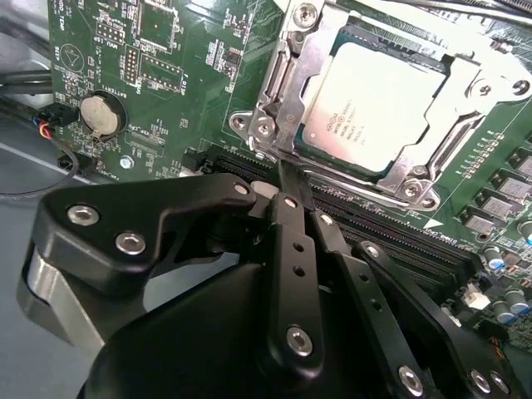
<question>Can you tell me which is farther away, the cpu at <381, 105> or the green motherboard at <174, 92>?</question>
<answer>The green motherboard.</answer>
<question>Quick check: the cpu at <381, 105> wider than 10 cm? (Y/N)</question>
<answer>N.</answer>
<question>Say how far the green motherboard at <174, 92> is from the coin battery at <101, 114>.</question>
<answer>About 4.0 cm.</answer>
